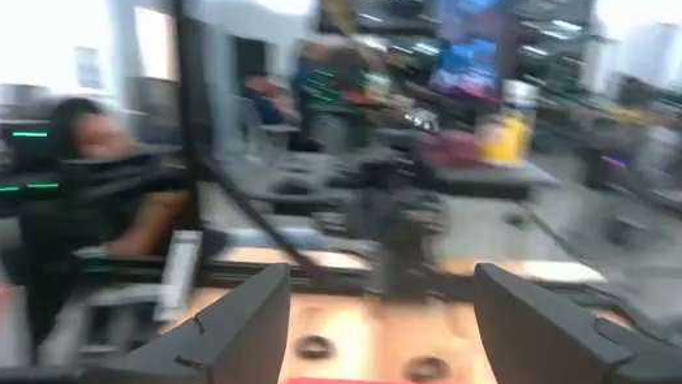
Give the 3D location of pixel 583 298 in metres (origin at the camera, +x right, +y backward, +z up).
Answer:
(0.417, -0.706, -0.183)

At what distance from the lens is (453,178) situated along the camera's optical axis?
983 millimetres

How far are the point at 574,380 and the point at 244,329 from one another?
5.4 cm

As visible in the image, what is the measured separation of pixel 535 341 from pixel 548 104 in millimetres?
5076

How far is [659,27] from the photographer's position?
3993 mm

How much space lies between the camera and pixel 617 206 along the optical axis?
272.3cm

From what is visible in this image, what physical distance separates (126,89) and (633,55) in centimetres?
497.5

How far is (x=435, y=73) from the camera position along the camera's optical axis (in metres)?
1.36

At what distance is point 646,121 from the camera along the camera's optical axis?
400.5 centimetres

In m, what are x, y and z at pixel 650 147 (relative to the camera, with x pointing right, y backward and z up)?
(2.918, -3.921, 0.418)

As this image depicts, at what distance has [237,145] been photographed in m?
3.83

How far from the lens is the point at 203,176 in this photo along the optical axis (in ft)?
2.25

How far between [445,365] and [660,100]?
4644 mm

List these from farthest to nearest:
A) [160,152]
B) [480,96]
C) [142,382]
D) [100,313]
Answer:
[100,313] → [480,96] → [160,152] → [142,382]

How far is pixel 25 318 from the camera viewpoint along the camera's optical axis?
1217 mm

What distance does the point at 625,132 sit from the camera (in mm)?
4059

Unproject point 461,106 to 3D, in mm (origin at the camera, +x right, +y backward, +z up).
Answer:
(324, -1138, 231)

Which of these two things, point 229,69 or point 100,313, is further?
point 229,69

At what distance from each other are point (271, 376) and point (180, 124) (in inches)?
24.76

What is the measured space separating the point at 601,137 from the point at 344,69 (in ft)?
8.73

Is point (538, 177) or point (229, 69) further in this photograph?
point (229, 69)

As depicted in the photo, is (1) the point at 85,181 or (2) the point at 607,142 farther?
(2) the point at 607,142

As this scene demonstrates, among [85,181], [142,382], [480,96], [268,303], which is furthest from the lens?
[480,96]
